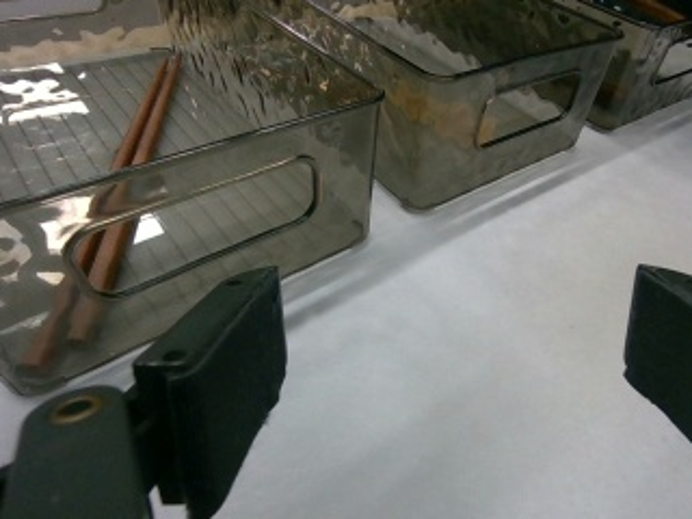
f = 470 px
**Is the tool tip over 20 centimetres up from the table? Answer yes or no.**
no

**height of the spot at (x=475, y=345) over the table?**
0.0 centimetres

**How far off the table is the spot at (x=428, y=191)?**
1.6 centimetres

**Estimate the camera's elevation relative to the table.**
15.9 centimetres

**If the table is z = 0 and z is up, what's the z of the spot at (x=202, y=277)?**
2.4 centimetres

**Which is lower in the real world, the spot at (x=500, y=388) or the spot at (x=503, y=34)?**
the spot at (x=500, y=388)

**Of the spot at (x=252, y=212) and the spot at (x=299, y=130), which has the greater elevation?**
the spot at (x=299, y=130)

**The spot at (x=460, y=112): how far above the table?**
5.8 centimetres

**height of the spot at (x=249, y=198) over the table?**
4.7 centimetres

